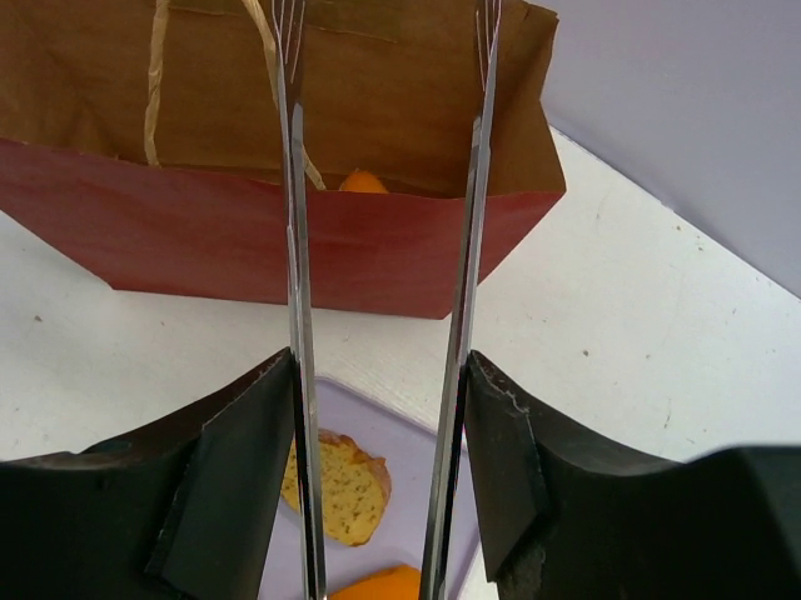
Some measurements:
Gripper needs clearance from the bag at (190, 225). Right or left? Right.
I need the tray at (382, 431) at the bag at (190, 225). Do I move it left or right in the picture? Left.
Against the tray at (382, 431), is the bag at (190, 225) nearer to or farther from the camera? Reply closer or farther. Closer.
